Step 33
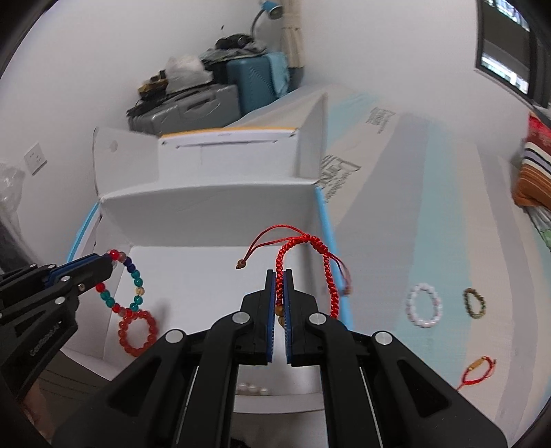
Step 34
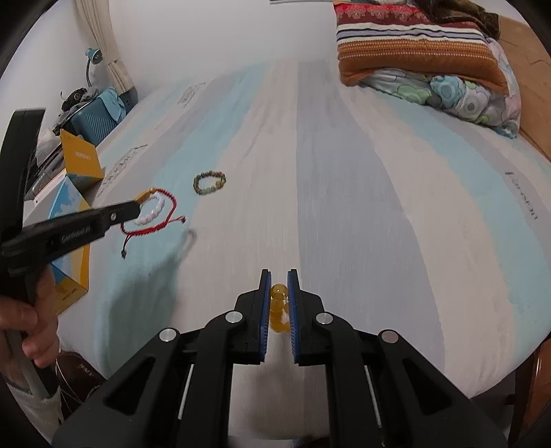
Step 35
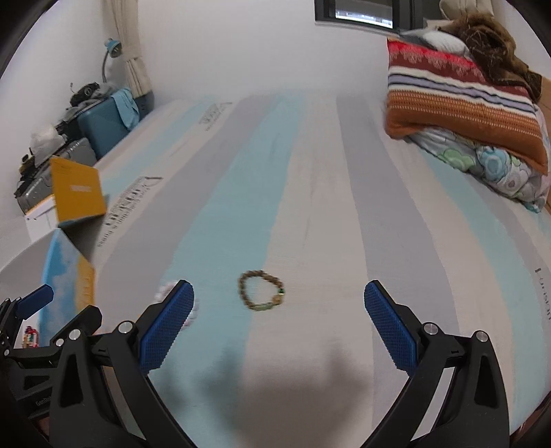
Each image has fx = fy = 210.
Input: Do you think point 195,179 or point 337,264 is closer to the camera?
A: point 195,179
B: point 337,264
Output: B
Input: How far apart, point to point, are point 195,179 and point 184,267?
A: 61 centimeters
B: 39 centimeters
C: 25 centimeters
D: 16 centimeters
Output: C
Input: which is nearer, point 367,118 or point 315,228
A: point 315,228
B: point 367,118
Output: A
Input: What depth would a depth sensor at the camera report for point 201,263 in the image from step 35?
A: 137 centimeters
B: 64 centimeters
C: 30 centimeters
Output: C
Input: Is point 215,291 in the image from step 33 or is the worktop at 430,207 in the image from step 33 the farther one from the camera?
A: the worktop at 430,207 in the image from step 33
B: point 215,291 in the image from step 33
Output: A
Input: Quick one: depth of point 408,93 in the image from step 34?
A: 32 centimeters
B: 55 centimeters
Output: B
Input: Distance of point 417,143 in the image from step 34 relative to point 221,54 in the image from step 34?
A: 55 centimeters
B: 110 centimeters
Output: B
